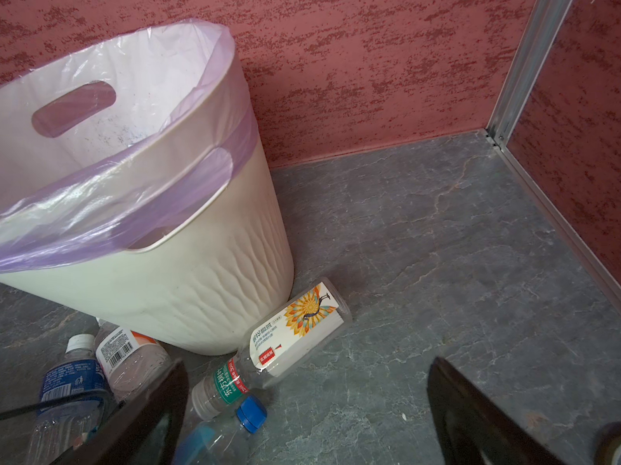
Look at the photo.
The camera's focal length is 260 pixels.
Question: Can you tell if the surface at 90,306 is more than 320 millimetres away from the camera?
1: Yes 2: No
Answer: 2

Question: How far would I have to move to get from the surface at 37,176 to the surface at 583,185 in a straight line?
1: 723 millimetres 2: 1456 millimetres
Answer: 1

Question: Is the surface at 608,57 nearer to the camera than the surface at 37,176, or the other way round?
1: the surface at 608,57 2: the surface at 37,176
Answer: 2

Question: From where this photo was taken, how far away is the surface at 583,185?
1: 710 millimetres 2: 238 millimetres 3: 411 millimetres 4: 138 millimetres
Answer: 3

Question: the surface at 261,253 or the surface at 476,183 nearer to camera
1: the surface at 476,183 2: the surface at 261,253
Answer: 2

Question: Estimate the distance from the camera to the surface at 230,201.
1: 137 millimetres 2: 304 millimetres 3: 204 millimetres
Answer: 3

